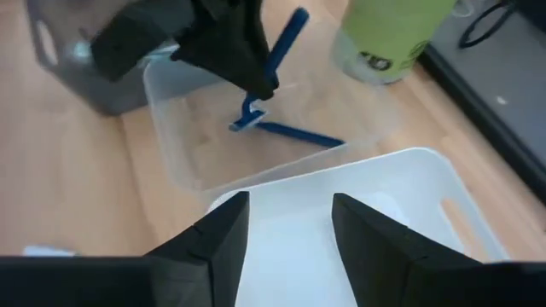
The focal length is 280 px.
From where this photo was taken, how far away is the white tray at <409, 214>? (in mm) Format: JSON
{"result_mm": 261}
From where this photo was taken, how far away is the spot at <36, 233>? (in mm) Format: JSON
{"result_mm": 248}
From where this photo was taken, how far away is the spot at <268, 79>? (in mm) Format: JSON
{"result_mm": 221}
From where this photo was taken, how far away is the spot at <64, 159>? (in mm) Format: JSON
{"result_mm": 281}
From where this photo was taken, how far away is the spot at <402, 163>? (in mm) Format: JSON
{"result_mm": 236}
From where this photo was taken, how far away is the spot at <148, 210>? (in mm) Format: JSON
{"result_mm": 265}
